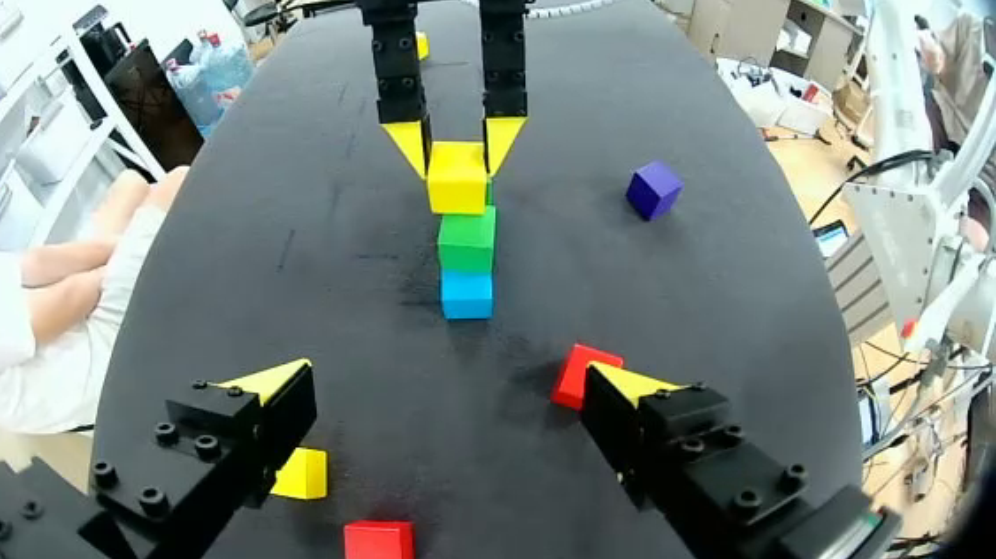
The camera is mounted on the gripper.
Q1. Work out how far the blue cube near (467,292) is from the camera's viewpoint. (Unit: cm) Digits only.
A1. 21.7

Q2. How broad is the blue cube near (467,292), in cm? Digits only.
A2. 3.0

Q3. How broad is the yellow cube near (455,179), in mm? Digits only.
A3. 31

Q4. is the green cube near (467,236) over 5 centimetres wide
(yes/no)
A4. No

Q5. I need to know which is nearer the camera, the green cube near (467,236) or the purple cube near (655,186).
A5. green cube

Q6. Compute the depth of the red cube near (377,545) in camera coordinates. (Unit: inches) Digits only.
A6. 5.4

